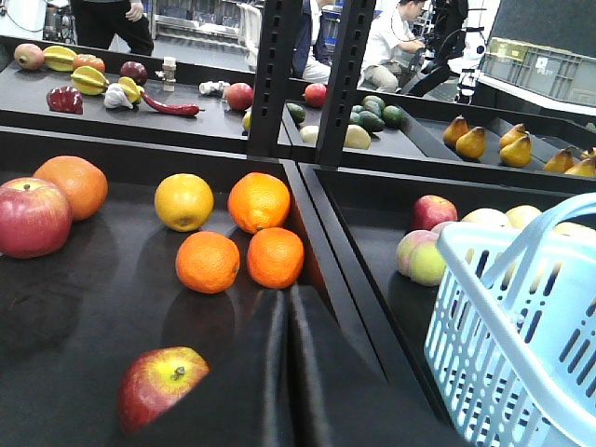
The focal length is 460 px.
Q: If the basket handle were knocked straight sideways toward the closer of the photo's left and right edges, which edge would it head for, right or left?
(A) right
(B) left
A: (A) right
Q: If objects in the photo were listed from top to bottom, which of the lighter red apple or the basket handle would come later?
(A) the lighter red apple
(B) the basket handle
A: (A) the lighter red apple
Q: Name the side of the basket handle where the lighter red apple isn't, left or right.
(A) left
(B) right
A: (B) right
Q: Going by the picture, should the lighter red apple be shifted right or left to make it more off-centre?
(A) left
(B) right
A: (A) left
